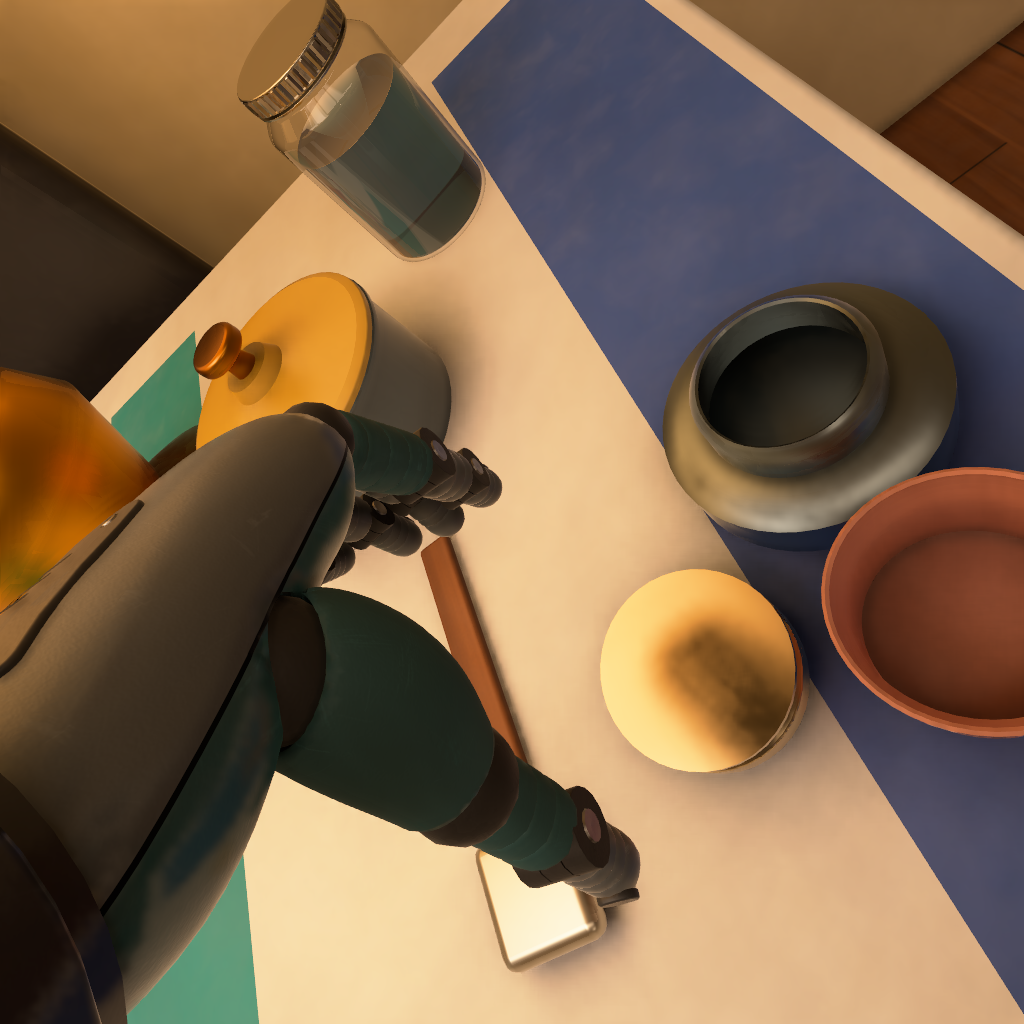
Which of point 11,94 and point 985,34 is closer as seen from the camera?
point 11,94

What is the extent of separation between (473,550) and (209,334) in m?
0.21

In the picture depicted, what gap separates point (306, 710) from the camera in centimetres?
9.3

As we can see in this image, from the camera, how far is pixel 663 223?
1.334ft

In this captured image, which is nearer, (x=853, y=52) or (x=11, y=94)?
(x=11, y=94)

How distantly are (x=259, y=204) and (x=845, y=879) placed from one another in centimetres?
111.3

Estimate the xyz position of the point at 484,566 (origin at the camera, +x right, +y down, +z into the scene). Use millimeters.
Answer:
(-16, 32, 396)

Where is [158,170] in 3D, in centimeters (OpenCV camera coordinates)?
(-50.1, -48.4, 94.6)

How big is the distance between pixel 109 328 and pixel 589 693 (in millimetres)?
859

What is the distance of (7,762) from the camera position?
0.07m

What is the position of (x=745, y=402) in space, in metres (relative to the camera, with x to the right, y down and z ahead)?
(0.116, -0.055, 0.333)

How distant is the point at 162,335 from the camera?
78.6 centimetres

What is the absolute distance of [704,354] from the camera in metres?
0.29

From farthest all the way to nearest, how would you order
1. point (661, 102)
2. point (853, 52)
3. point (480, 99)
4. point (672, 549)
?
point (853, 52) → point (480, 99) → point (661, 102) → point (672, 549)

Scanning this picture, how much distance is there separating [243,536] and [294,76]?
1.368ft

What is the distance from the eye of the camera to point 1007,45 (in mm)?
1218

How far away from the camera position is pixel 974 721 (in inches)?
8.06

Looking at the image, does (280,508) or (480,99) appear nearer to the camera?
(280,508)

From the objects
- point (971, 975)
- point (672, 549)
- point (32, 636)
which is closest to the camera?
point (32, 636)

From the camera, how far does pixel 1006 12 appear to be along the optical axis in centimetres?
119.0

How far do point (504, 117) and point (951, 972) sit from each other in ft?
1.93

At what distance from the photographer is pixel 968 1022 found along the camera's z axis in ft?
0.72

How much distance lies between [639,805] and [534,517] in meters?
0.16
